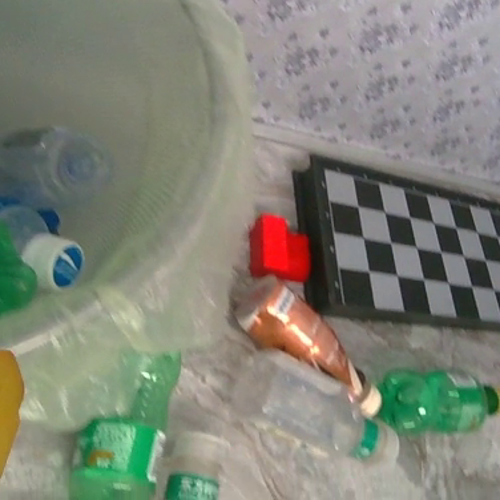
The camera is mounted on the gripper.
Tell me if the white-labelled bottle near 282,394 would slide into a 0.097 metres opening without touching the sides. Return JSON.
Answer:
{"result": true}
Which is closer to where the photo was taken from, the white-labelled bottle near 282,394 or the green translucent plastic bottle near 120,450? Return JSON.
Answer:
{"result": "green translucent plastic bottle"}
